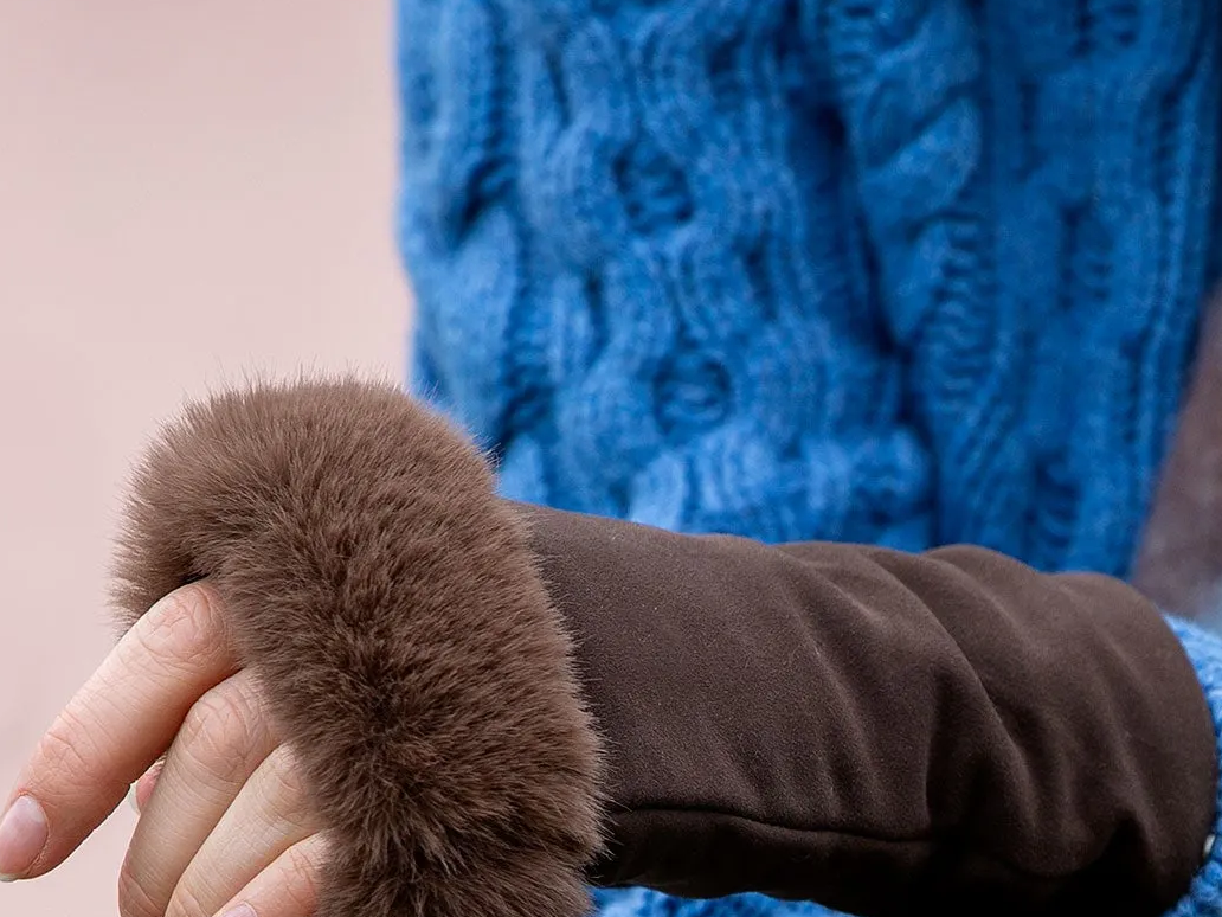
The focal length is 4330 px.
Q: Tell me how far into the scene the brown suede mitten seen at column 656, row 701 sits, measured from the camera. (in centimetres) Reply in plain English.
A: Somewhere near 90cm.
